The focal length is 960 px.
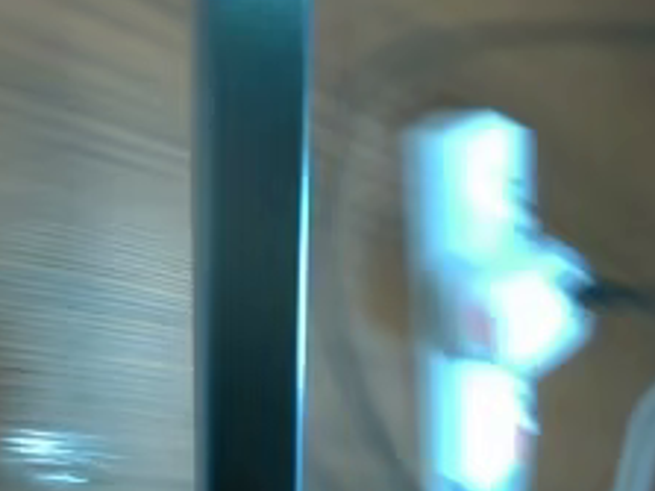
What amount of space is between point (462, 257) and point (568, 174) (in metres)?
0.16

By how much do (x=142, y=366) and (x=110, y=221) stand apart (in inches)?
2.10

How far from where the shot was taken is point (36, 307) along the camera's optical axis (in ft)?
0.95

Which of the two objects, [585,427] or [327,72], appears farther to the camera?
[585,427]

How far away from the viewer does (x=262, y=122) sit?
0.219 ft

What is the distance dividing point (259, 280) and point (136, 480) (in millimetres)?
280

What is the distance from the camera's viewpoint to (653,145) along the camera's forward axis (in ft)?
2.15

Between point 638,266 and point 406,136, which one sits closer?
point 406,136

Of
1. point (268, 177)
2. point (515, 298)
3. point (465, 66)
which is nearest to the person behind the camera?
point (268, 177)

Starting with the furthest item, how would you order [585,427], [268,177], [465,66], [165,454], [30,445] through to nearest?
[585,427] → [465,66] → [165,454] → [30,445] → [268,177]

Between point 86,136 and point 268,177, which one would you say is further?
point 86,136

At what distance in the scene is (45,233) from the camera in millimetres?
288

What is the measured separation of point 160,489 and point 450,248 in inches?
6.86

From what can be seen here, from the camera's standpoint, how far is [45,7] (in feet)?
0.91

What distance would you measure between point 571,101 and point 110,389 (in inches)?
13.51

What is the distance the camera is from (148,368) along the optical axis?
32.7cm

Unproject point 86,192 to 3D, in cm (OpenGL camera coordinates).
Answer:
(-7.7, 1.7, -29.8)

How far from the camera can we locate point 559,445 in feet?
1.97

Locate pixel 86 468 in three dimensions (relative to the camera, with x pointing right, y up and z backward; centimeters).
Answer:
(-8.0, -7.4, -31.2)

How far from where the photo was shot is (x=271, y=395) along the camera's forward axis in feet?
0.23

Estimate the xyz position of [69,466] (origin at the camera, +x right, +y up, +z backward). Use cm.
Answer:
(-8.5, -7.2, -30.6)

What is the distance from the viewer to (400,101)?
0.42m

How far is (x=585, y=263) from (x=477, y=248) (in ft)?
0.61
